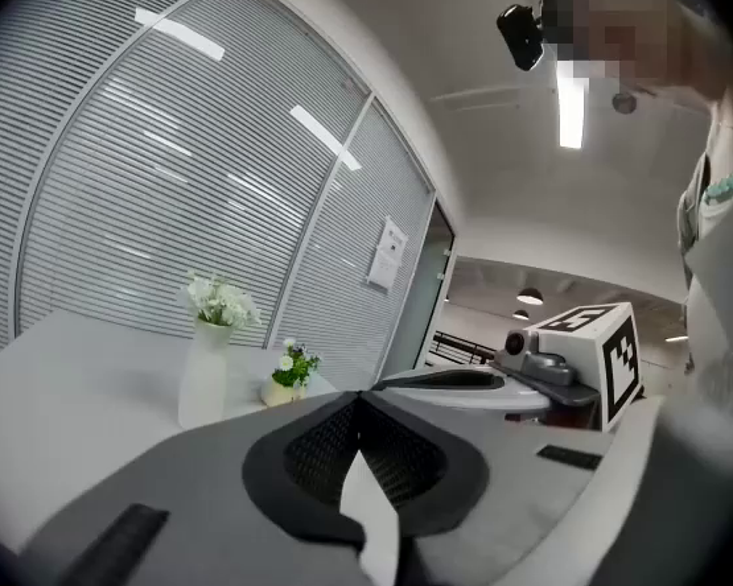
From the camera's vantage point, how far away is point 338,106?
89.0 cm

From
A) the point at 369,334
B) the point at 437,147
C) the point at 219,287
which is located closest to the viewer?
the point at 219,287

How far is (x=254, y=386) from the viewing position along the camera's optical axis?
0.548m

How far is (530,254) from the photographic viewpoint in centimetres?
208.8

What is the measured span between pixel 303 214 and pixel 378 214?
60.7 cm

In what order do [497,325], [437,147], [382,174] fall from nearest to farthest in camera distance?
1. [382,174]
2. [437,147]
3. [497,325]

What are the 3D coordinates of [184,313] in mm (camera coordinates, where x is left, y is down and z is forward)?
(709, 83, 607)

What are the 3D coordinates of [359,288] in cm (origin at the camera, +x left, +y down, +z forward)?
(4.5, -3.1, 136.5)

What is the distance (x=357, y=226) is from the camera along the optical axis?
122.4 cm

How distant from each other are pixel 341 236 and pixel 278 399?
3.026ft

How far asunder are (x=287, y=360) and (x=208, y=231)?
1.992 ft

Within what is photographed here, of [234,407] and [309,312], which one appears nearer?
[234,407]

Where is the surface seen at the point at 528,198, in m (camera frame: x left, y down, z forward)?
(-2.308, -1.324, 2.224)

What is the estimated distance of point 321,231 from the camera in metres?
1.037

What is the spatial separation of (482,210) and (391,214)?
6.655 ft

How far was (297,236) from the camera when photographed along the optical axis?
0.933 metres

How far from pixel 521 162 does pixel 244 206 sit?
343.4cm

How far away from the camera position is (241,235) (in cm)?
72.9

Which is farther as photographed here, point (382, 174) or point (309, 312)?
point (382, 174)

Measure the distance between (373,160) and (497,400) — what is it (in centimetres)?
146.3

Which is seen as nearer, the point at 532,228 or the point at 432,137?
the point at 432,137

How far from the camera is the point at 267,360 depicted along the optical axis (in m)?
0.770

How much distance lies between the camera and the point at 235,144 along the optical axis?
60.2 cm
